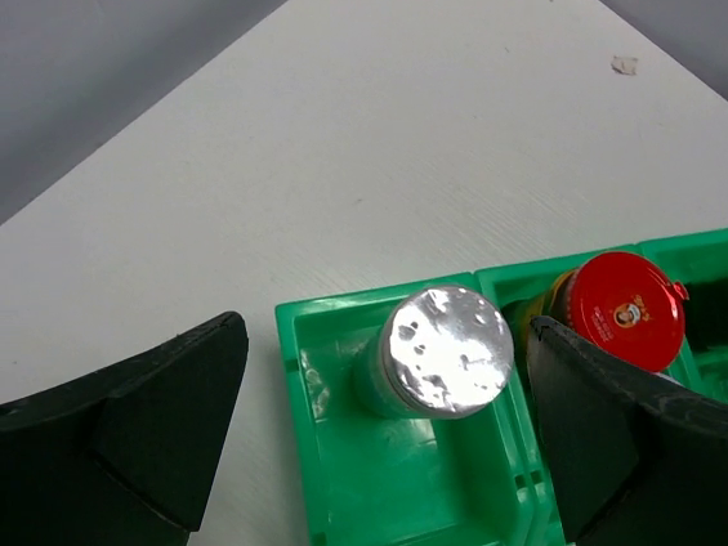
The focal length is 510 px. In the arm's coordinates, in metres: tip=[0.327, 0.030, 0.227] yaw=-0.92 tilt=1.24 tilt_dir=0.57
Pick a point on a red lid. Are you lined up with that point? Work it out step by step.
Red lid: pixel (622, 301)
Spot straight below the gripper: (319, 396)
Error right in the image: about 0.138 m
Error up in the image: about 0.037 m
Image right, in the arm's axes = (cos(yaw), sin(yaw)) = (cos(-0.92), sin(-0.92)) = (0.606, -0.796)
Image up, in the arm's axes = (-sin(yaw), cos(yaw)) = (0.796, 0.606)
Move = error right * image right + error up * image up = 0.138 * (0.606, -0.796) + 0.037 * (0.796, 0.606) = (0.113, -0.087) m
Target = tip + move = (0.327, 0.030) + (0.113, -0.087) = (0.440, -0.057) m
Length of the move = sqrt(0.113^2 + (-0.087)^2) = 0.143 m
Lined up (within 0.02 m)? 0.143 >= 0.02, so no
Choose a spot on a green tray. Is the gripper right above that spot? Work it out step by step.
Green tray: pixel (410, 496)
Spot straight below the gripper: (319, 396)
Error right in the image: about 0.063 m
Error up in the image: about -0.063 m
Image right, in the arm's axes = (cos(yaw), sin(yaw)) = (cos(-0.92), sin(-0.92)) = (0.606, -0.796)
Image up, in the arm's axes = (-sin(yaw), cos(yaw)) = (0.796, 0.606)
Move = error right * image right + error up * image up = 0.063 * (0.606, -0.796) + (-0.063) * (0.796, 0.606) = (-0.012, -0.088) m
Target = tip + move = (0.327, 0.030) + (-0.012, -0.088) = (0.315, -0.058) m
Length of the move = sqrt((-0.012)^2 + (-0.088)^2) = 0.089 m
Lined up (within 0.02 m)? 0.089 >= 0.02, so no
